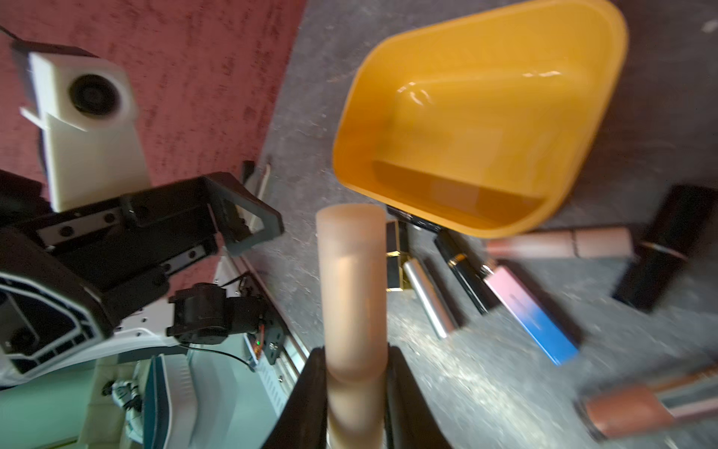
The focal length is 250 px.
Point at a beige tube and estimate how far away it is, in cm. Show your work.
Pixel: (350, 225)
Opposite edges: (324, 327), (386, 326)
Apparent size = √((386 - 324)² + (327 - 326)²) = 62 px
True size ≈ 1.9 cm
Depth = focal length × true size / apparent size = 250 × 1.9 / 62 = 7.7 cm
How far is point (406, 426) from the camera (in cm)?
6.2
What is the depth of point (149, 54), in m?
0.516
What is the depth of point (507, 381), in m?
0.211
